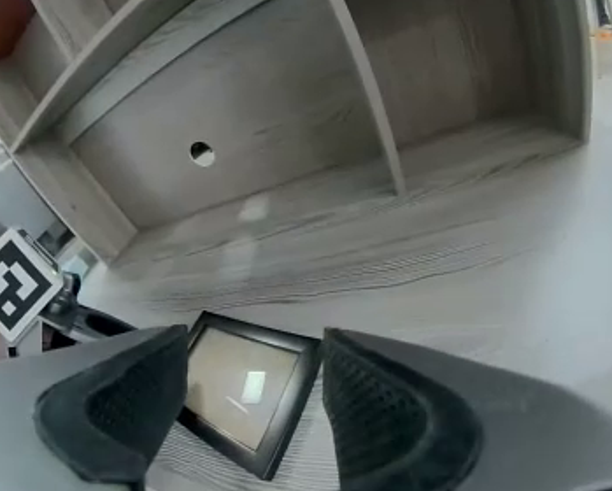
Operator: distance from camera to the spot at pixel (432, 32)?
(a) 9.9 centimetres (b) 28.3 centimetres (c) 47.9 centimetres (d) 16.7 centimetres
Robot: b
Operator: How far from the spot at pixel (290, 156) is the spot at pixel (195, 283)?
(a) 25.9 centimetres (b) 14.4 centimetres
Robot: a
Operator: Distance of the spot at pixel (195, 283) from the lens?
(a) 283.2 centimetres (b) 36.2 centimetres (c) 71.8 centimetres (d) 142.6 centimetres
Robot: b
